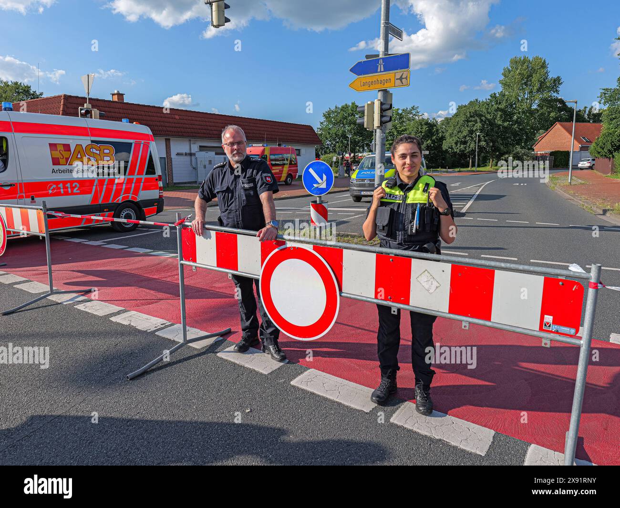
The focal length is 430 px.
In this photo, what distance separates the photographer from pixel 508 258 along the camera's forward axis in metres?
8.17

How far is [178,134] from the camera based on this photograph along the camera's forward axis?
29.4m

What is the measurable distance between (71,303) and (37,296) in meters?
0.69

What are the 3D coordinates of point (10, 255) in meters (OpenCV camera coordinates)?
(-5.93, 0.03, 8.55)

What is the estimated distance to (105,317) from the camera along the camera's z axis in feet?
16.5

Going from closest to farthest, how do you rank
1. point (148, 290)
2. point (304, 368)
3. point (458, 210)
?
point (304, 368)
point (148, 290)
point (458, 210)

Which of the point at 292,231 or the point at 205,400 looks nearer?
the point at 205,400

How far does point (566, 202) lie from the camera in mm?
19781

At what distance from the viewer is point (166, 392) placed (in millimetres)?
3402

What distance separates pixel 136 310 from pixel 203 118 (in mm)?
29709

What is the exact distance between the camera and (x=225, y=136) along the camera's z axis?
12.9 ft

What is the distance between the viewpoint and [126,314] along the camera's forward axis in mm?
5117

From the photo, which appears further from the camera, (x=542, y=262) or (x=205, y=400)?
(x=542, y=262)

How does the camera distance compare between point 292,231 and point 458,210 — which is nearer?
point 292,231

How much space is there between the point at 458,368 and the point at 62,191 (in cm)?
956

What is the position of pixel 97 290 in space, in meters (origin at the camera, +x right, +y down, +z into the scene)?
(-3.01, 0.52, 6.12)

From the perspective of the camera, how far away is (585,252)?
29.2ft

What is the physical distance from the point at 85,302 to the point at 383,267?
4.34 m

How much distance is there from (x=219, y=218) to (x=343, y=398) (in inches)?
81.6

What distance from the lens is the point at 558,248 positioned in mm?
9266

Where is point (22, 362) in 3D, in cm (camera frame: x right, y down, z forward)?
(-261, 99, 393)

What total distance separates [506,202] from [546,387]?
17.8m

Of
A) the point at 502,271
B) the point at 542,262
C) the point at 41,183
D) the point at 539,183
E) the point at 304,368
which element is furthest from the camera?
the point at 539,183
